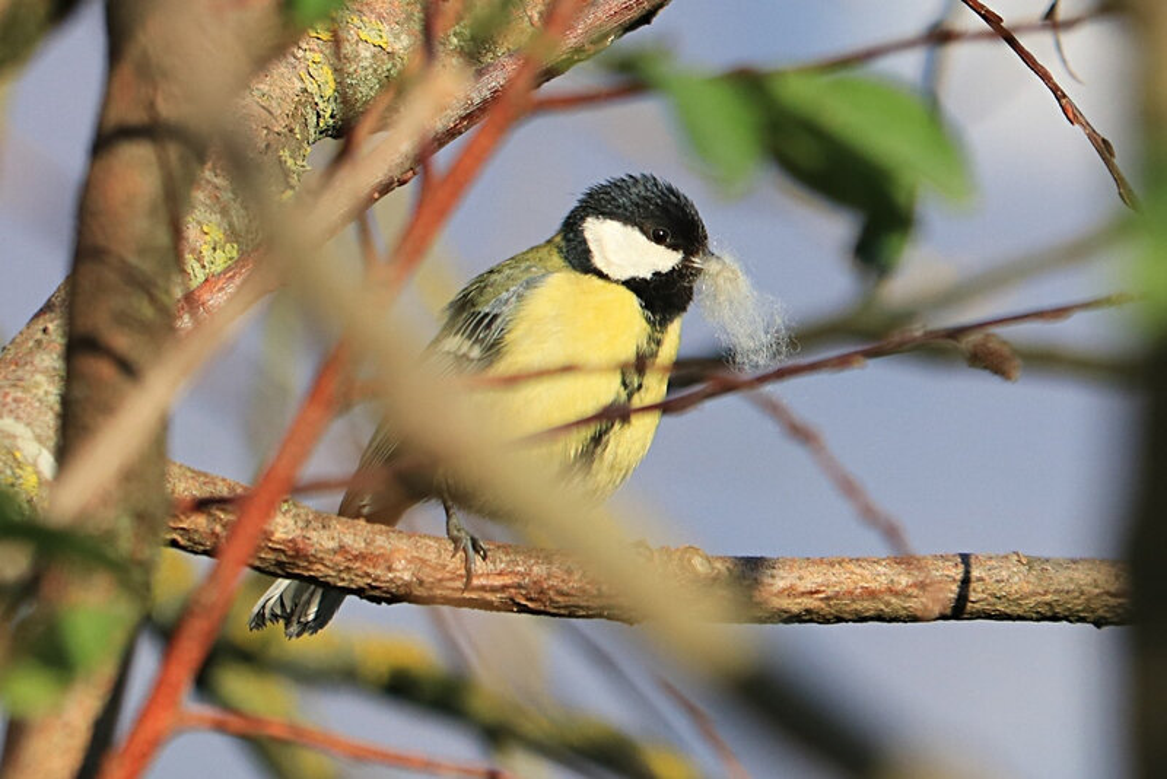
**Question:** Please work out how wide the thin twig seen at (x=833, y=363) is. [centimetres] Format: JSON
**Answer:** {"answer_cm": 0.3}

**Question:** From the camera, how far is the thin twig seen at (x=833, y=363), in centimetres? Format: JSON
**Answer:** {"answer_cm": 45.1}

